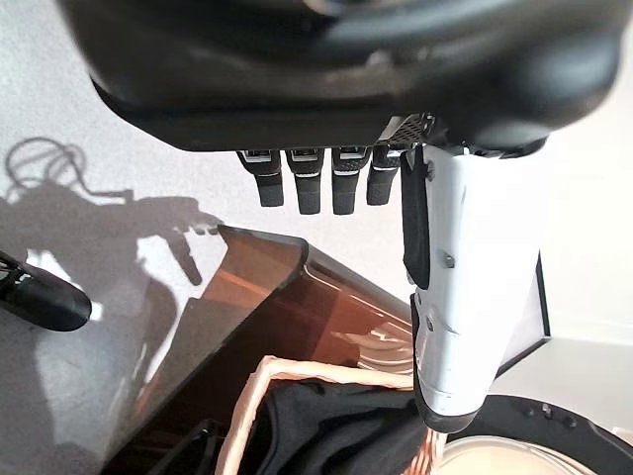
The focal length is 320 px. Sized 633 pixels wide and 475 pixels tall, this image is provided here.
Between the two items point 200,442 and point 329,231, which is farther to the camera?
point 329,231

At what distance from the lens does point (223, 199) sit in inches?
20.49

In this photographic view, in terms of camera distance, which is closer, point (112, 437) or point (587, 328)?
point (112, 437)

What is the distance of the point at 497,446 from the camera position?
1.207 ft

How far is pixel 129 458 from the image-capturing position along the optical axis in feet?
1.263

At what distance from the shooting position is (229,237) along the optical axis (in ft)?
1.640

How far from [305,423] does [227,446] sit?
0.055 metres

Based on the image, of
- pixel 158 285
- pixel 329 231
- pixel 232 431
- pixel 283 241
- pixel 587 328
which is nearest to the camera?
pixel 232 431

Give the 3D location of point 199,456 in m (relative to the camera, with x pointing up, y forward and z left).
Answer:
(-0.179, 0.254, 0.104)

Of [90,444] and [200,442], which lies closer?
[200,442]

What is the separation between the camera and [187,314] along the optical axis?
474 millimetres

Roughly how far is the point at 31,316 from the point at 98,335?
75 millimetres

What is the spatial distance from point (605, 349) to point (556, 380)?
0.883 feet

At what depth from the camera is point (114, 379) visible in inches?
16.25

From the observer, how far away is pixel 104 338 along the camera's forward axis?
0.411 m

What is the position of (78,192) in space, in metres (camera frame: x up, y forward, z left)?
(0.053, 0.408, 0.325)

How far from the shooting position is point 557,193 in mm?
1040

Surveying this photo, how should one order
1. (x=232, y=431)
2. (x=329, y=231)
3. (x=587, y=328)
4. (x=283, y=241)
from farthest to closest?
(x=587, y=328) > (x=329, y=231) > (x=283, y=241) > (x=232, y=431)

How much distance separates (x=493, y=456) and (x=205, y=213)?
49.9 cm

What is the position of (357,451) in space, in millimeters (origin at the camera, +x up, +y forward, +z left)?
(-153, 223, -20)

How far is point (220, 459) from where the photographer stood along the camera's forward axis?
0.194 m

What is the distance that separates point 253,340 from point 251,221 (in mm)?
274

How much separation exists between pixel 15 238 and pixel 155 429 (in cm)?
27.8
